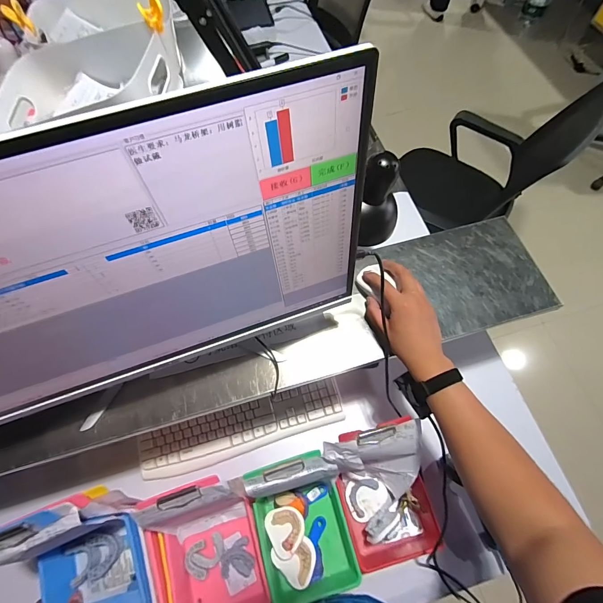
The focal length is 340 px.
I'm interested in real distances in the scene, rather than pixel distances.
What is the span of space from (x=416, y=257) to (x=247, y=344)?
1.105ft

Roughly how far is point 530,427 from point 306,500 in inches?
18.86

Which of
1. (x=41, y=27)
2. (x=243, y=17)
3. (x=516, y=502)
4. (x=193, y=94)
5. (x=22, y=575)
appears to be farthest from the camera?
(x=243, y=17)

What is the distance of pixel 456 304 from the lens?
578 millimetres

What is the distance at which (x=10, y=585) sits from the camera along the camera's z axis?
62.4cm

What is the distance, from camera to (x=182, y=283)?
2.615 feet

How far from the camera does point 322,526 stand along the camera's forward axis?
62.4 cm

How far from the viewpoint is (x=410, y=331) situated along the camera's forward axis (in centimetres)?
50.7

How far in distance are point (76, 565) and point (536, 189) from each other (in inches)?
101.62

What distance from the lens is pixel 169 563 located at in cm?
57.4

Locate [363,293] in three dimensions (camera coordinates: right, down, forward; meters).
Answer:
(0.105, -0.014, 0.579)

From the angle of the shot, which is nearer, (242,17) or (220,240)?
(220,240)

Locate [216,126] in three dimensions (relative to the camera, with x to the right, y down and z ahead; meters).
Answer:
(-0.057, -0.118, 0.231)

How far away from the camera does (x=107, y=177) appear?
9.16 inches

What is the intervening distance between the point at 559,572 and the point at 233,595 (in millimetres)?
514

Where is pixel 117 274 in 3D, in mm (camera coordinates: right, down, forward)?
(-163, -24, 302)

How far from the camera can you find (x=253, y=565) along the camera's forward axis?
614 millimetres

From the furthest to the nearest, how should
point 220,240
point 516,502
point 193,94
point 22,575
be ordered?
1. point 22,575
2. point 516,502
3. point 220,240
4. point 193,94

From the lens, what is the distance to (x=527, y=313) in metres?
0.57

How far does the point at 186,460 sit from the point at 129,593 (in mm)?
205

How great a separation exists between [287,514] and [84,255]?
0.56 meters

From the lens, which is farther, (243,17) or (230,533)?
(243,17)

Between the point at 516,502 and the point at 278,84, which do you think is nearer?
the point at 278,84
